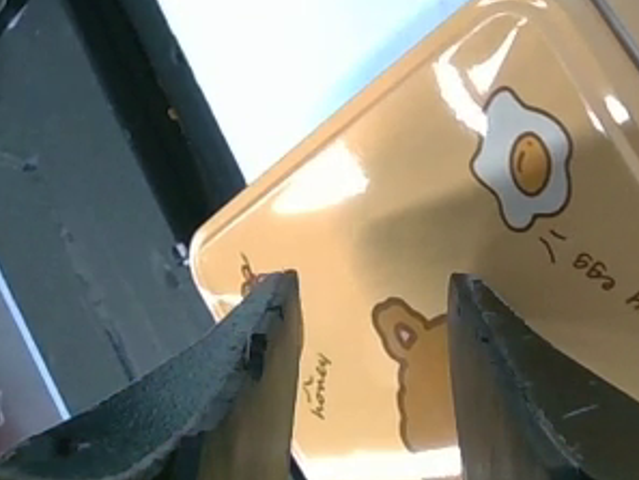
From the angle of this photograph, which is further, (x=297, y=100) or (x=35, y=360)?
(x=35, y=360)

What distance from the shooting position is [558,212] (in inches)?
5.28

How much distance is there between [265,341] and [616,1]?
0.08 metres

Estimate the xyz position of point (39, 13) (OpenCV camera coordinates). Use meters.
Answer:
(-0.097, -0.079, 0.296)

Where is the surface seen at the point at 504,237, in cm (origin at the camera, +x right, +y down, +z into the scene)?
(3.2, 0.0, 14.2)

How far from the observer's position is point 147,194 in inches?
11.43

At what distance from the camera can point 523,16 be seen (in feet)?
0.42

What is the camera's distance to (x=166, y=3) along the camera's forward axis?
257mm

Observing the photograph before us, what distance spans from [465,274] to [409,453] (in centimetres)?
4.6

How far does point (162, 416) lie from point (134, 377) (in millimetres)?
250

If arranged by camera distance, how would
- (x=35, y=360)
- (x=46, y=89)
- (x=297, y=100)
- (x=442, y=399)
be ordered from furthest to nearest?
1. (x=35, y=360)
2. (x=46, y=89)
3. (x=297, y=100)
4. (x=442, y=399)

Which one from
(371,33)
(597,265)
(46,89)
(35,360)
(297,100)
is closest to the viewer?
(597,265)

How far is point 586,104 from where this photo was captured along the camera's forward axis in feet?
0.41

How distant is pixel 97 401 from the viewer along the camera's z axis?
0.35 meters

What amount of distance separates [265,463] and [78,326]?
24.9cm

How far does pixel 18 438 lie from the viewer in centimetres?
41.4

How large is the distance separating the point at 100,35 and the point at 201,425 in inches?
9.19

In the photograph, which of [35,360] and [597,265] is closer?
[597,265]

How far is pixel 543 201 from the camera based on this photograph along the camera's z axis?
135mm

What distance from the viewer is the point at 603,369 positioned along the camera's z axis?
0.14 m

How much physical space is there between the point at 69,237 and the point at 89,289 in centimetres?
2.1

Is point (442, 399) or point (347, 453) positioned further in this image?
point (347, 453)

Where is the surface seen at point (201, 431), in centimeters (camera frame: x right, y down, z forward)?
(-1.1, 1.8, 8.2)
